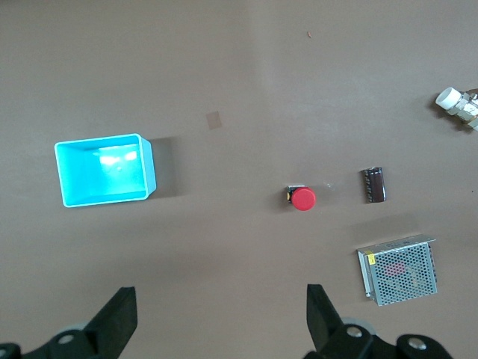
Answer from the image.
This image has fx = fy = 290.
The distance separating the red button from the fingertips is three hundred twenty-eight millimetres.
